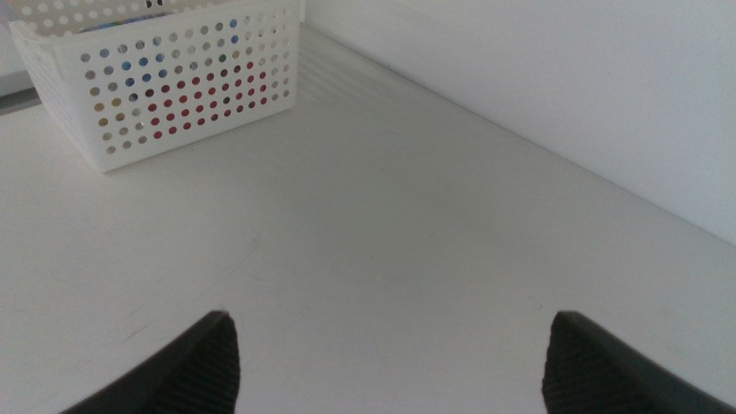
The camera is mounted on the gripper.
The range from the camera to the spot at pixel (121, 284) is 16.5 in.
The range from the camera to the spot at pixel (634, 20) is 19.2 in.
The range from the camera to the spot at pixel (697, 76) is 18.5 in.
